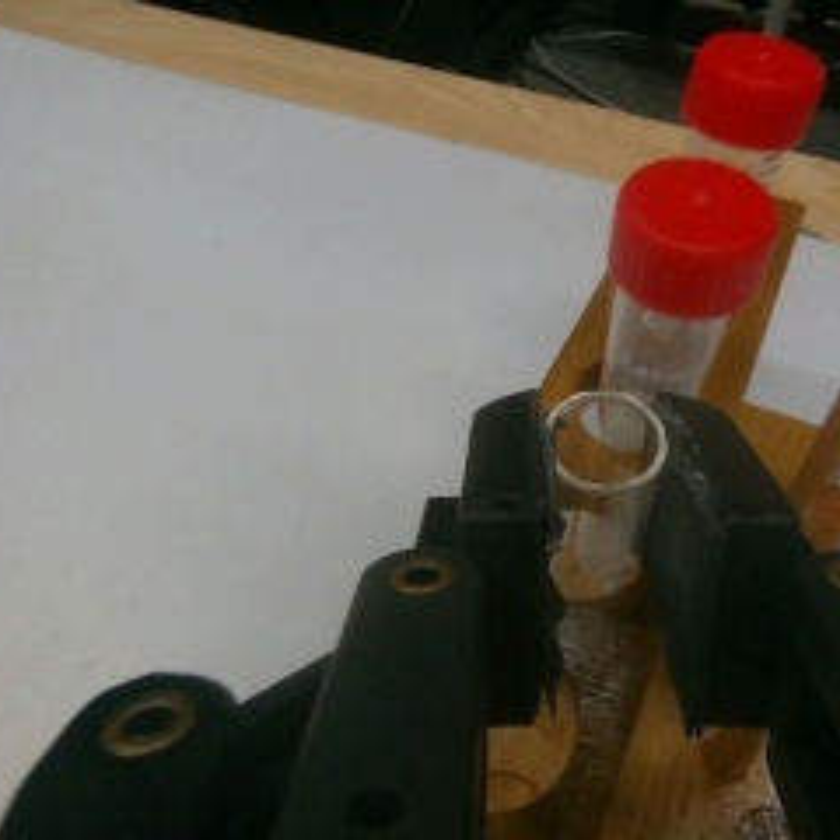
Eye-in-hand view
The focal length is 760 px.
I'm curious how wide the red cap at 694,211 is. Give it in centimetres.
2.0

